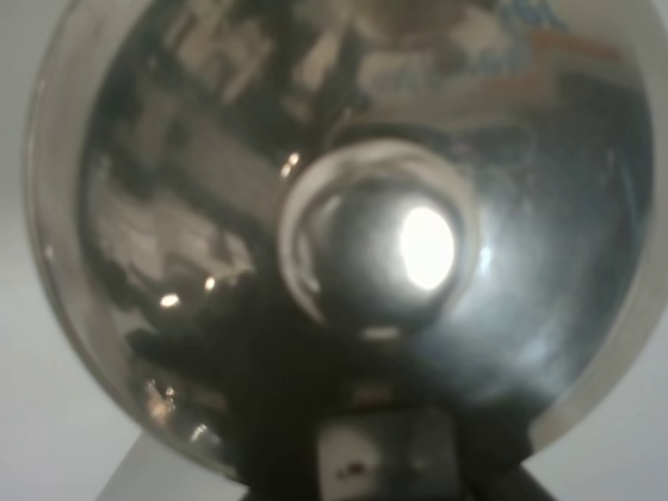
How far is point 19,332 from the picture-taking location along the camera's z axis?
0.267 m

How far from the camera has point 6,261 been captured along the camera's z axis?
0.775 ft

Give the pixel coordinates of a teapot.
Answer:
[185,147]

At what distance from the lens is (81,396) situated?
32.9 centimetres

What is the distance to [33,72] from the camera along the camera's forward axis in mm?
192

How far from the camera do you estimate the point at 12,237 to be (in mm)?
230

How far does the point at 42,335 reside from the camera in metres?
0.278

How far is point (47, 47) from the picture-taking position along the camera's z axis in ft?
0.618

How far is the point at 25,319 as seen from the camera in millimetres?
264

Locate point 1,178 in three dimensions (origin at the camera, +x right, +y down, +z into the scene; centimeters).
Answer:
(-9.4, -2.0, 21.0)

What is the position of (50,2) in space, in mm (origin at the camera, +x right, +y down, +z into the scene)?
(-69, -60, 181)
